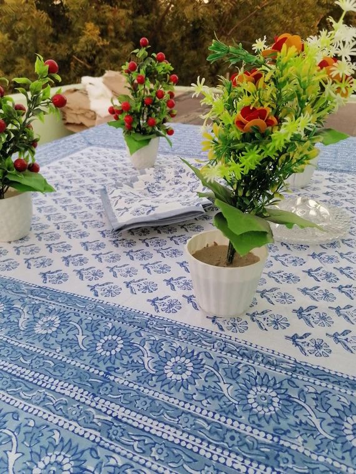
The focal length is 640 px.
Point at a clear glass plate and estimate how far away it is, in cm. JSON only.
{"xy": [317, 216], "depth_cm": 92.2}
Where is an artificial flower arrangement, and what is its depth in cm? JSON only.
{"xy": [146, 101], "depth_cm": 106.4}
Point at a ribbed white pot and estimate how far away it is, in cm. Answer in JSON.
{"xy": [222, 279], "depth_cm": 70.8}
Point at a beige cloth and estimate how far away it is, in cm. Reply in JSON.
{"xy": [82, 103], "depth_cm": 213.4}
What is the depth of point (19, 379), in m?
0.666
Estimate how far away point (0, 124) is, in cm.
80.2
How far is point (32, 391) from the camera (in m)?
0.653
